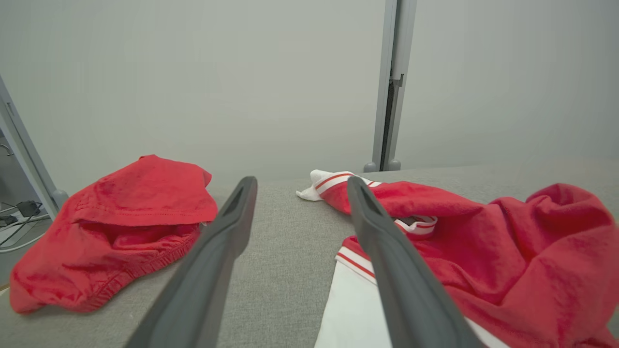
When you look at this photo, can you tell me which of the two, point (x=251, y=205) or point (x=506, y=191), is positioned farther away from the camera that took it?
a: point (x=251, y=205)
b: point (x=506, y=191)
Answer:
b
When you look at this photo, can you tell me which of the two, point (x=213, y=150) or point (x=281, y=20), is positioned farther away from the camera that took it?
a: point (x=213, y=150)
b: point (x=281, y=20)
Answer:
a
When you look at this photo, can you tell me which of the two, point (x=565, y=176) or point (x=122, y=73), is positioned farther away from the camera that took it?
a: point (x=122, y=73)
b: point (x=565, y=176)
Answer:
a
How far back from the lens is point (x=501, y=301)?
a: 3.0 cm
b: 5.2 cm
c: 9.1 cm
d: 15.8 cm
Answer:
d
